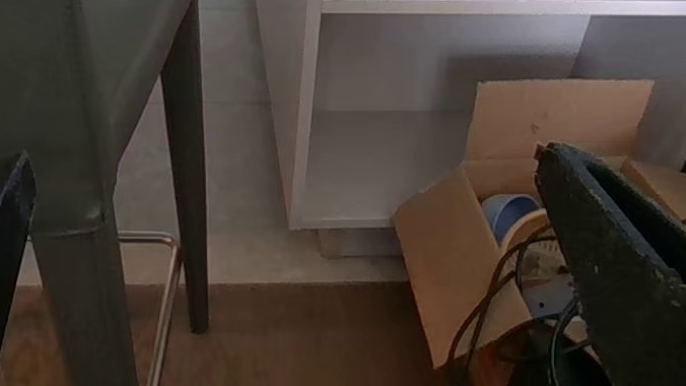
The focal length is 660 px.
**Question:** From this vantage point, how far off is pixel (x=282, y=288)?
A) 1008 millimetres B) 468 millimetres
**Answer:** A

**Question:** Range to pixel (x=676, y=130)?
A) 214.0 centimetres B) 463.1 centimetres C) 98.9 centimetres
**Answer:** C

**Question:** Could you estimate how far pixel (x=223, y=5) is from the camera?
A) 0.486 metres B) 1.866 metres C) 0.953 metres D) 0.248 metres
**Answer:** B

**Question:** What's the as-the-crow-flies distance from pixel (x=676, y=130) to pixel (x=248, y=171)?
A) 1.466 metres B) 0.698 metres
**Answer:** B

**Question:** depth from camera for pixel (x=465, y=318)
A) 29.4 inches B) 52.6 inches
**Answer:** A

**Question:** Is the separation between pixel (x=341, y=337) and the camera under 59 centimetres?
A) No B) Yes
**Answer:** A

